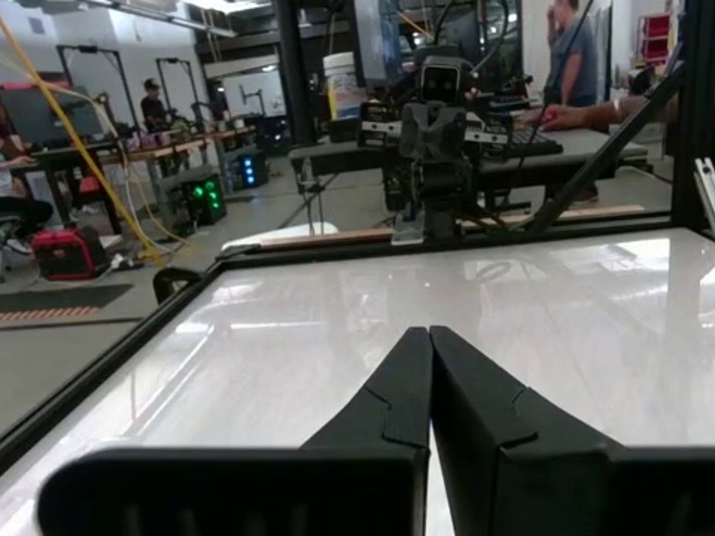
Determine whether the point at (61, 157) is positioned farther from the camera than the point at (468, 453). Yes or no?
yes
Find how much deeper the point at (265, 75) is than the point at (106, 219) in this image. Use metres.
Roughly 0.79 m.
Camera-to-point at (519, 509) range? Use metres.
The camera is 0.05 m from the point at (519, 509).
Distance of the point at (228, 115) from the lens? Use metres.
5.27 m from the camera.
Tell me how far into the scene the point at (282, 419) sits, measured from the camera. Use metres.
The depth is 0.41 m.
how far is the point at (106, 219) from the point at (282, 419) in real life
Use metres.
Just about 4.60 m.
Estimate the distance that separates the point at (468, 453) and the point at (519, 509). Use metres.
approx 0.02 m
